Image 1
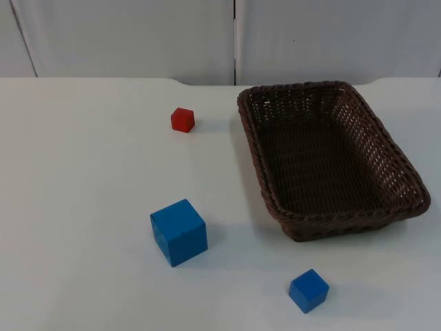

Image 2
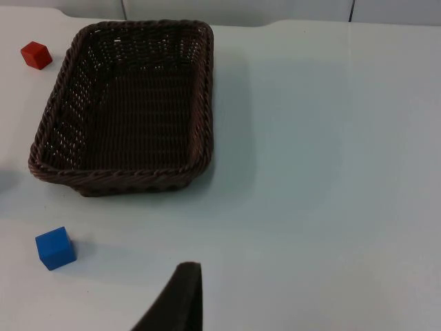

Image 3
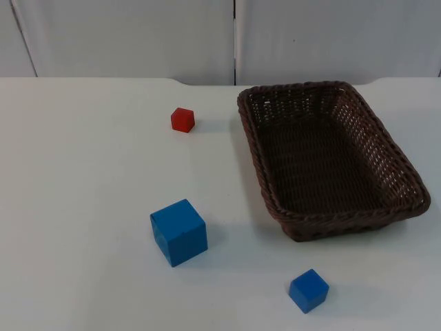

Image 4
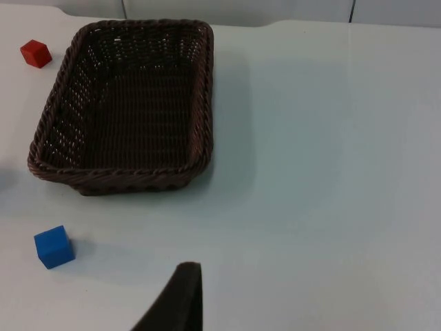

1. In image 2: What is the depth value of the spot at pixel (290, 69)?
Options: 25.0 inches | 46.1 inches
25.0 inches
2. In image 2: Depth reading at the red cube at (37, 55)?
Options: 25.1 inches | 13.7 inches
25.1 inches
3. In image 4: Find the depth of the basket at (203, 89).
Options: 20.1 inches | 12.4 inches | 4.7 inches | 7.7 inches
20.1 inches
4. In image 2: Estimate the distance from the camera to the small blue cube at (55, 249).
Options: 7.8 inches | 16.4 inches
16.4 inches
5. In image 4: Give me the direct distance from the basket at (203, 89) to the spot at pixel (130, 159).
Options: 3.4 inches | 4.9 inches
4.9 inches
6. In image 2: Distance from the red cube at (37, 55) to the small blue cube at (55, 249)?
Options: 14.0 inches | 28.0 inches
14.0 inches
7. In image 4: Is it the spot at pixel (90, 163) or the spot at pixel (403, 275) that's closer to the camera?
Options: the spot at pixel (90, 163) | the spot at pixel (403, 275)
the spot at pixel (403, 275)
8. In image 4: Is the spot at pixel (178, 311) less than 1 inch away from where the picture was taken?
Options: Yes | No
No
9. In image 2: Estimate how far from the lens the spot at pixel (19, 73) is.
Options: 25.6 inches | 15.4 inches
25.6 inches
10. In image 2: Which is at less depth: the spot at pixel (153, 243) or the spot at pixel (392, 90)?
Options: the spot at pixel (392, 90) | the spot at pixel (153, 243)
the spot at pixel (153, 243)
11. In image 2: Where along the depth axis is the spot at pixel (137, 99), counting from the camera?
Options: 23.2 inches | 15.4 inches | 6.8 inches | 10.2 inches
23.2 inches
